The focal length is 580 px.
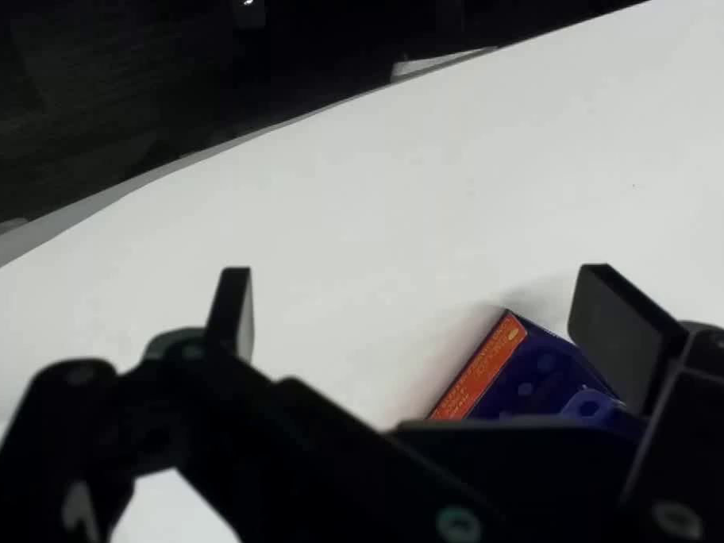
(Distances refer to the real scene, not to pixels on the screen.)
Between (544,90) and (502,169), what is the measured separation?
5.1cm

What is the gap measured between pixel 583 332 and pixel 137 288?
261 mm

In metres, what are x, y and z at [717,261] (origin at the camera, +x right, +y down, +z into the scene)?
(0.239, -0.007, 0.411)

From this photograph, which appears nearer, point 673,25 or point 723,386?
point 723,386

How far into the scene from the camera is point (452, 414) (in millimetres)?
409

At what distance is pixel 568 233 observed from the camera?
0.388 meters

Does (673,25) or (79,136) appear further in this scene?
(79,136)

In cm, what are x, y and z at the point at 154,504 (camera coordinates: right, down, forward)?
(-15.0, 16.8, 41.0)

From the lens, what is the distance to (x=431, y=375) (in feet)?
1.352

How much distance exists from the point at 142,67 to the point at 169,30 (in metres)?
0.089

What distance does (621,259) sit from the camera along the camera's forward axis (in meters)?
0.401

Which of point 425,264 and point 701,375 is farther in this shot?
point 425,264

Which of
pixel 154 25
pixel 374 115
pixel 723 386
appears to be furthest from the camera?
pixel 154 25

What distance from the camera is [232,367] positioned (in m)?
0.102

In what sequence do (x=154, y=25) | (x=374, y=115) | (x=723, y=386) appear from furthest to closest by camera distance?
(x=154, y=25) → (x=374, y=115) → (x=723, y=386)

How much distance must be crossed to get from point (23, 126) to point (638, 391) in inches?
50.19

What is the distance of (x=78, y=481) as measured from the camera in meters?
0.079

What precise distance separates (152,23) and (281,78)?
262 mm

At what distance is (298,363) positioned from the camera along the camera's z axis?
0.389 m

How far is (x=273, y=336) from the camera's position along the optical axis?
0.377m

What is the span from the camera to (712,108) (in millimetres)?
372

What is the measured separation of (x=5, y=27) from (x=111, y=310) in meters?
1.017

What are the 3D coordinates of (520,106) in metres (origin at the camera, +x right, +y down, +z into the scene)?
(0.093, -0.097, 0.351)
